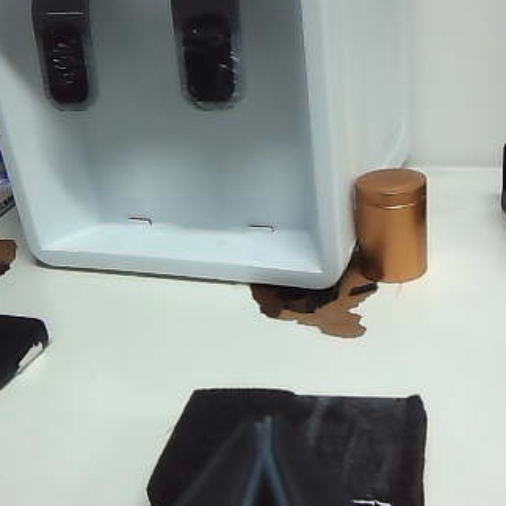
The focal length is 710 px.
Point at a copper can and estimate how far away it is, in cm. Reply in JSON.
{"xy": [389, 209], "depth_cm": 45.2}
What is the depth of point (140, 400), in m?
0.39
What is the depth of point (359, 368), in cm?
39.2
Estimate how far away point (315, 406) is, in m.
0.31
